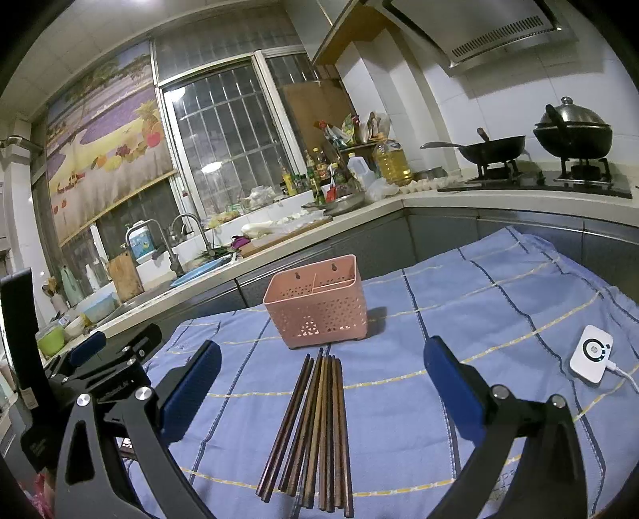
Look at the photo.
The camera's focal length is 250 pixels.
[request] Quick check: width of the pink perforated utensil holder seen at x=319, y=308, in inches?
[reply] about 6.4in
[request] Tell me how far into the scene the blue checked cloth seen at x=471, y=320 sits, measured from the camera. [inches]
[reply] about 13.1in
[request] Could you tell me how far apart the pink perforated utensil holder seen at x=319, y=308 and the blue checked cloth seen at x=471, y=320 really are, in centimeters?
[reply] about 24.8cm
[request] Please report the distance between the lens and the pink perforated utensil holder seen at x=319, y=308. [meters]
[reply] about 0.393m
